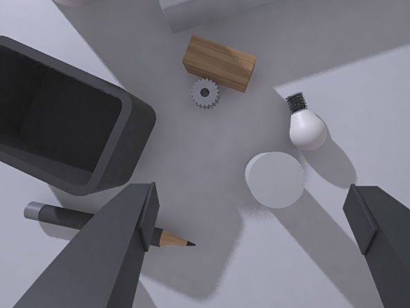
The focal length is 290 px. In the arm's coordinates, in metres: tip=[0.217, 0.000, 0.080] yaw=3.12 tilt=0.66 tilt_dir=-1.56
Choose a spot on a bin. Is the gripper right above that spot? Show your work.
Bin: pixel (67, 122)
Going straight down, the gripper lands at: (242, 175)
Offset right in the image ≈ -0.140 m
Offset up in the image ≈ 0.041 m
Image right, in the arm's axes = (cos(yaw), sin(yaw)) = (cos(3.12), sin(3.12)) = (-1.000, 0.022)
Image up, in the arm's axes = (-sin(yaw), cos(yaw)) = (-0.022, -1.000)
Move = offset right × image right + offset up × image up = -0.140 × (-1.000, 0.022) + 0.041 × (-0.022, -1.000) = (0.139, -0.044) m
Goal = tip + move = (0.217, 0.000) + (0.139, -0.044) = (0.356, -0.044) m
Length of the move = √(0.139² + (-0.044)²) = 0.146 m
Lined up (within 0.02 m)? 0.146 ≥ 0.02, so no
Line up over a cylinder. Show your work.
Cylinder: pixel (274, 178)
Going straight down, the gripper lands at: (242, 175)
Offset right in the image ≈ 0.016 m
Offset up in the image ≈ 0.003 m
Image right, in the arm's axes = (cos(yaw), sin(yaw)) = (cos(3.12), sin(3.12)) = (-1.000, 0.022)
Image up, in the arm's axes = (-sin(yaw), cos(yaw)) = (-0.022, -1.000)
Move = offset right × image right + offset up × image up = 0.016 × (-1.000, 0.022) + 0.003 × (-0.022, -1.000) = (-0.016, -0.003) m
Goal = tip + move = (0.217, 0.000) + (-0.016, -0.003) = (0.201, -0.003) m
Length of the move = √((-0.016)² + (-0.003)²) = 0.016 m
Lined up already (within 0.02 m)? 0.016 < 0.02, so yes
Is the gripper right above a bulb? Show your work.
Bulb: pixel (305, 124)
Going straight down, the gripper lands at: (242, 175)
Offset right in the image ≈ 0.043 m
Offset up in the image ≈ 0.038 m
Image right, in the arm's axes = (cos(yaw), sin(yaw)) = (cos(3.12), sin(3.12)) = (-1.000, 0.022)
Image up, in the arm's axes = (-sin(yaw), cos(yaw)) = (-0.022, -1.000)
Move = offset right × image right + offset up × image up = 0.043 × (-1.000, 0.022) + 0.038 × (-0.022, -1.000) = (-0.044, -0.037) m
Goal = tip + move = (0.217, 0.000) + (-0.044, -0.037) = (0.173, -0.037) m
Length of the move = √((-0.044)² + (-0.037)²) = 0.057 m
Lined up (within 0.02 m)? 0.057 ≥ 0.02, so no
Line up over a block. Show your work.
Block: pixel (218, 63)
Going straight down, the gripper lands at: (242, 175)
Offset right in the image ≈ -0.018 m
Offset up in the image ≈ 0.082 m
Image right, in the arm's axes = (cos(yaw), sin(yaw)) = (cos(3.12), sin(3.12)) = (-1.000, 0.022)
Image up, in the arm's axes = (-sin(yaw), cos(yaw)) = (-0.022, -1.000)
Move = offset right × image right + offset up × image up = -0.018 × (-1.000, 0.022) + 0.082 × (-0.022, -1.000) = (0.016, -0.082) m
Goal = tip + move = (0.217, 0.000) + (0.016, -0.082) = (0.233, -0.082) m
Length of the move = √(0.016² + (-0.082)²) = 0.084 m
Lined up already (within 0.02 m)? 0.084 ≥ 0.02, so no
